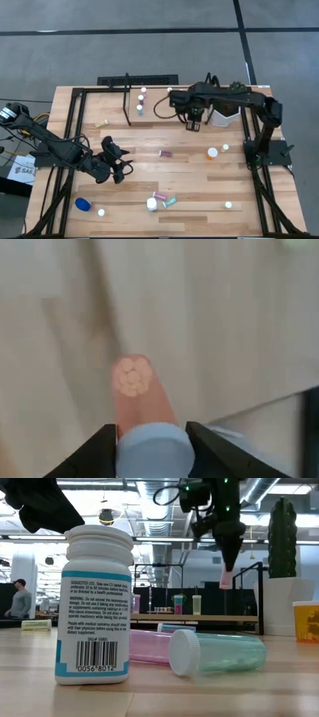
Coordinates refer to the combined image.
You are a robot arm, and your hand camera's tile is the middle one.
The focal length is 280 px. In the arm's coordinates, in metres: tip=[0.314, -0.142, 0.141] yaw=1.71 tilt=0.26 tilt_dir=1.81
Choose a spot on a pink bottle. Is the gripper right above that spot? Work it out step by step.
Pink bottle: at (133, 394)
Spot straight below the gripper: (147, 435)
Offset right in the picture ≈ -0.003 m
Offset up in the picture ≈ 0.015 m
Picture right, in the arm's axes = (cos(yaw), sin(yaw)) = (cos(1.71), sin(1.71)) = (-0.139, 0.990)
Picture up, in the arm's axes = (-sin(yaw), cos(yaw)) = (-0.990, -0.139)
Move = offset right * picture right + offset up * picture up = -0.003 * (-0.139, 0.990) + 0.015 * (-0.990, -0.139) = (-0.014, -0.005) m
Goal = tip + move = (0.314, -0.142) + (-0.014, -0.005) = (0.300, -0.147) m
Distance to move = sqrt((-0.014)^2 + (-0.005)^2) = 0.015 m
Lined up (within 0.02 m)? 0.015 < 0.02, so yes
